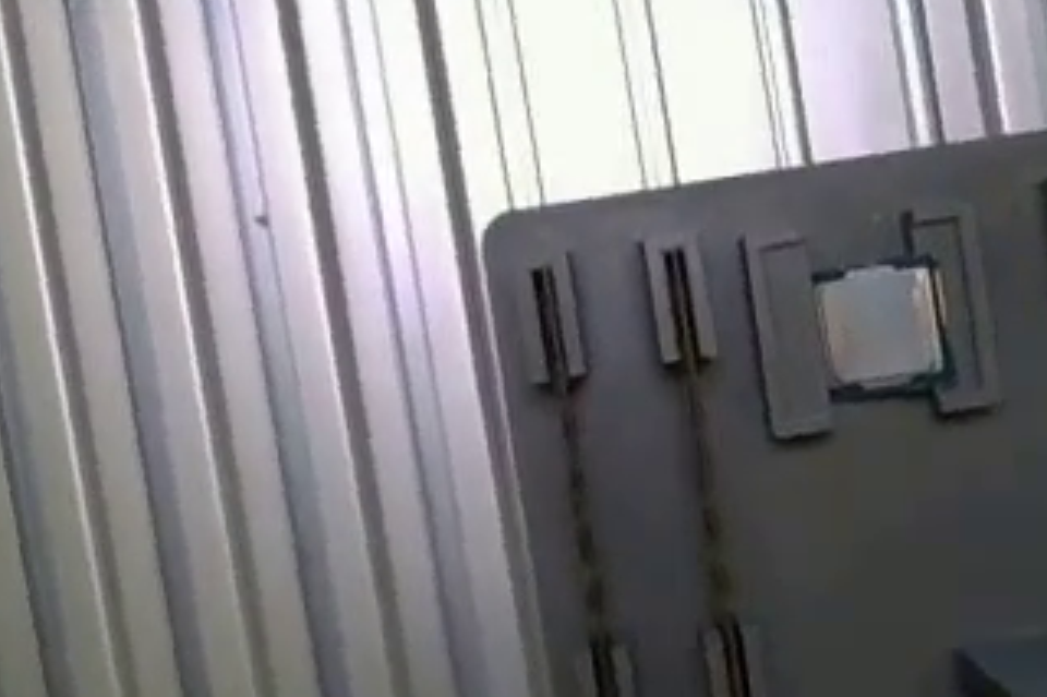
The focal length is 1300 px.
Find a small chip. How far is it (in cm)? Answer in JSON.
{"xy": [878, 312], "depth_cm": 36.0}
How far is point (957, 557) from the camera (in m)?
0.370
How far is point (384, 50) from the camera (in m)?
0.372
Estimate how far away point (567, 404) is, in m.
0.363
